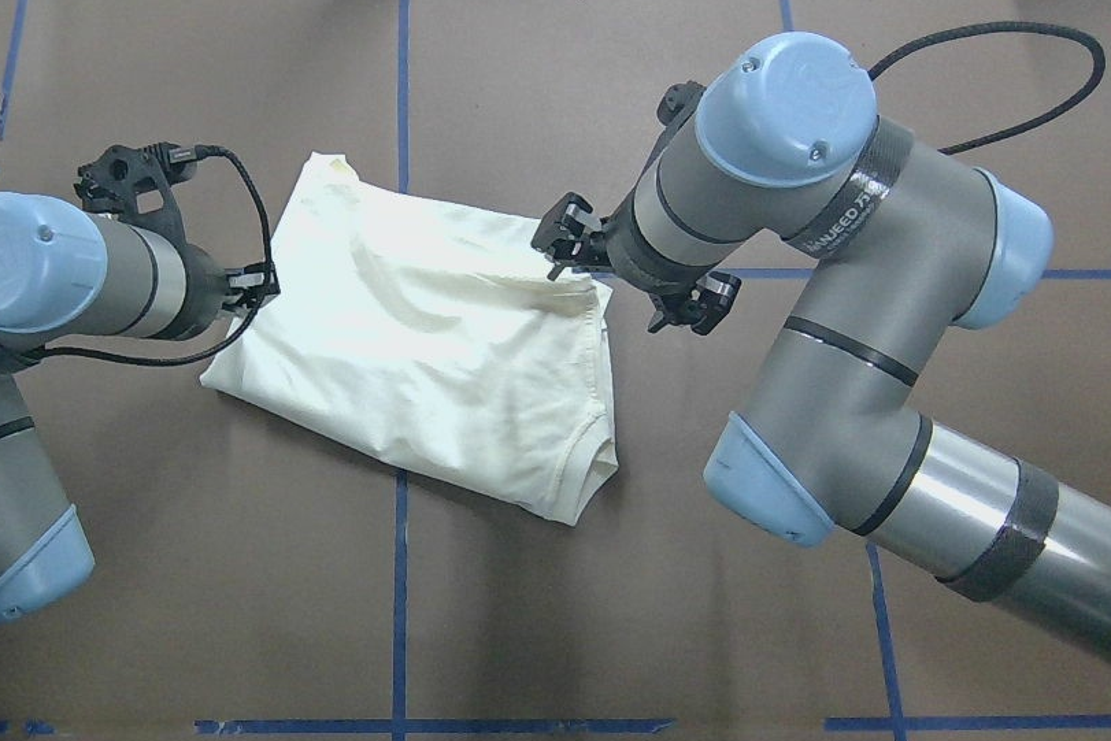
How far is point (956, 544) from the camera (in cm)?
49.6
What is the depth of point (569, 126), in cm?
96.1
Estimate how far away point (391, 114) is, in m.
0.968
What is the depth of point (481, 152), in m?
0.945
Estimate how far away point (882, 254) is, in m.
0.497
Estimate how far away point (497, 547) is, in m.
0.806
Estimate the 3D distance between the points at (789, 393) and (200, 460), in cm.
50.7
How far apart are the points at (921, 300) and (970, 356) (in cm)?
44.7
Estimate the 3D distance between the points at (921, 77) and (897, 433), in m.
0.643
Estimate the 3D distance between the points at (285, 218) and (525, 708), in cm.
48.6
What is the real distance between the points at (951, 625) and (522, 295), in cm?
45.1
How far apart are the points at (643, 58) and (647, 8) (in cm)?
7.2
